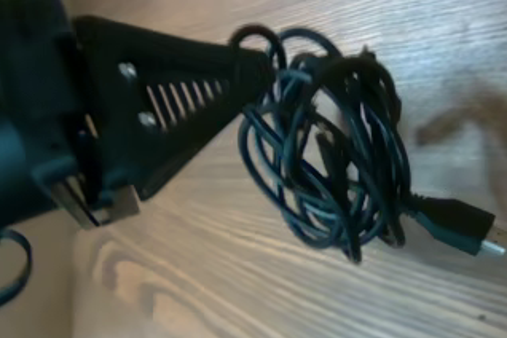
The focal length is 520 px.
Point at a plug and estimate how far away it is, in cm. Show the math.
Pixel: (459, 225)
Endpoints: (451, 244), (467, 204)
Size in the image = sqrt((467 - 451)^2 + (244 - 204)^2) = 43 px
True size: about 2.1 cm
Distance = focal length * true size / size in the image = 520 * 2.1 / 43 = 25.4 cm
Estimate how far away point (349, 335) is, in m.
0.364
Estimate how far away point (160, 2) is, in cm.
57.1
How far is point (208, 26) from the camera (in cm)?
49.4
